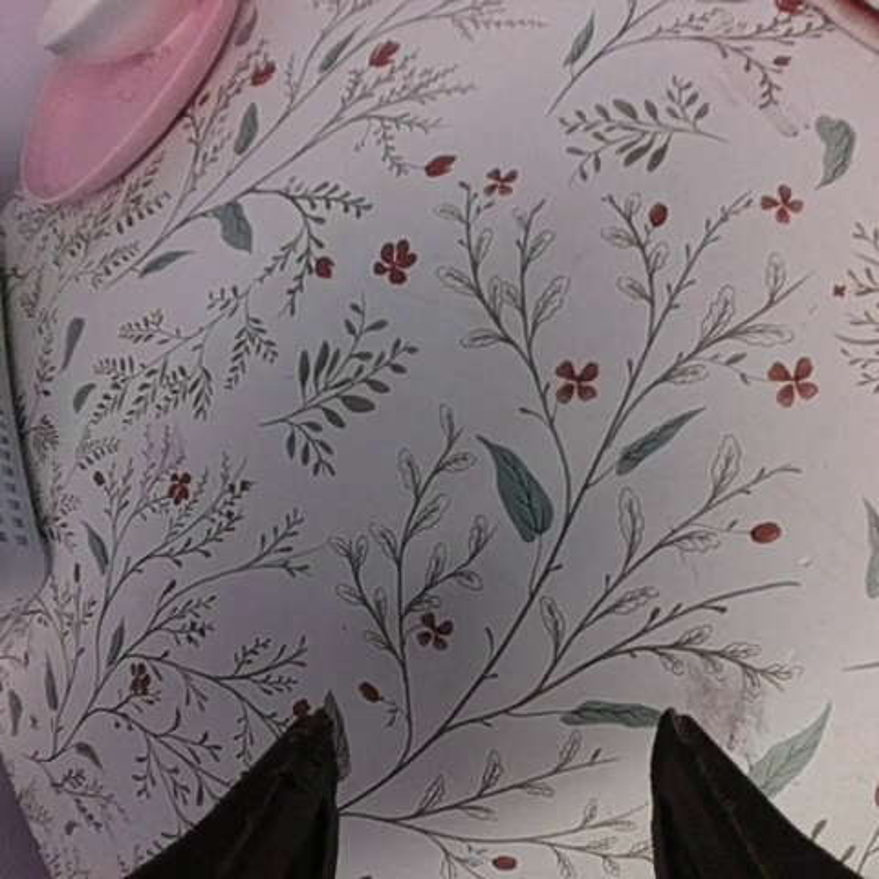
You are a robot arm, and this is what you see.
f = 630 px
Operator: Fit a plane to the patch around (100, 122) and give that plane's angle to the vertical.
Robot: Approximately 87 deg
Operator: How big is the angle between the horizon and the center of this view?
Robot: Approximately 63 deg
